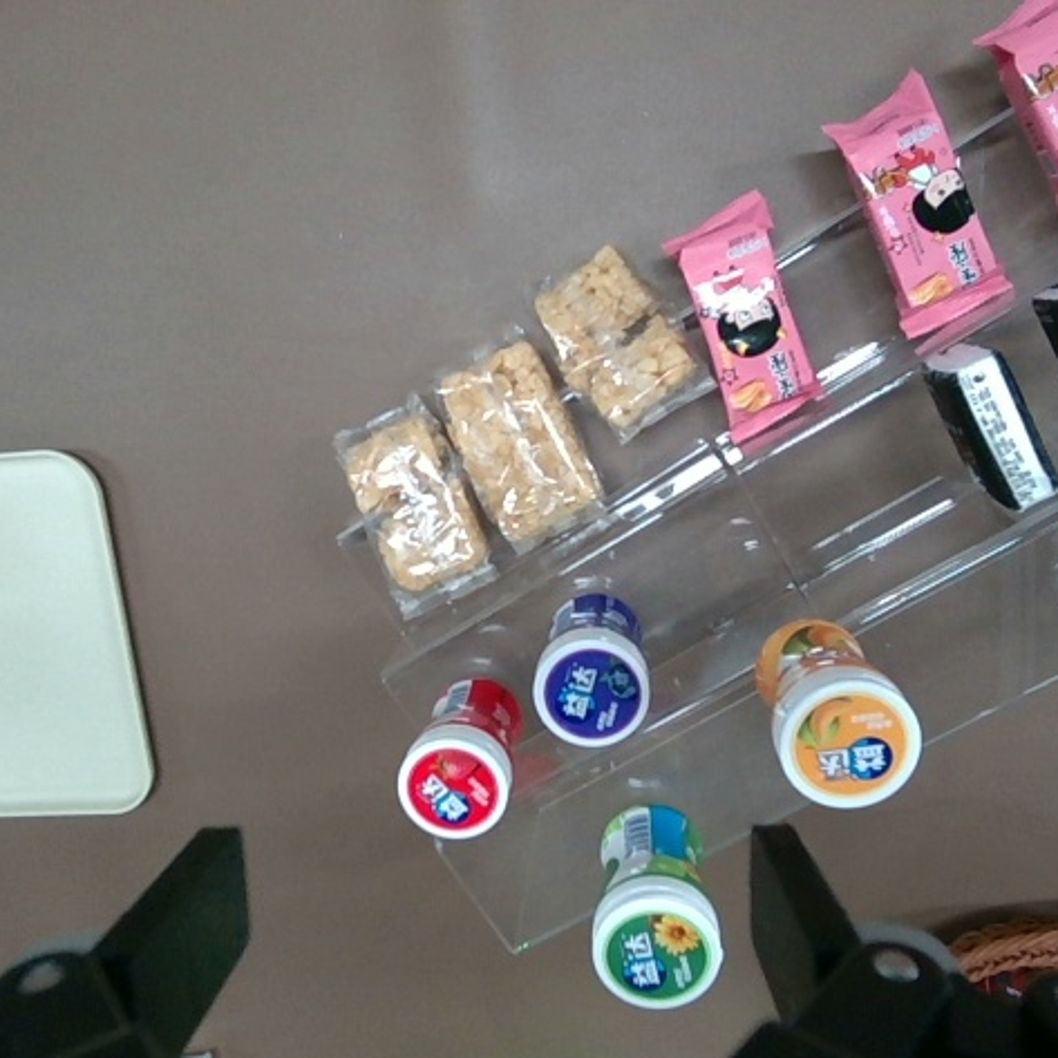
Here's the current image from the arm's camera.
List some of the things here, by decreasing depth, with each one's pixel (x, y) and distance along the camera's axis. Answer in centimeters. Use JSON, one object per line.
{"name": "pink snack package", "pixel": [763, 367], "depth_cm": 46.9}
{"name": "pink snack package", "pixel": [902, 162], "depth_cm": 44.0}
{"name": "orange labeled bottle", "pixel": [846, 737], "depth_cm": 33.3}

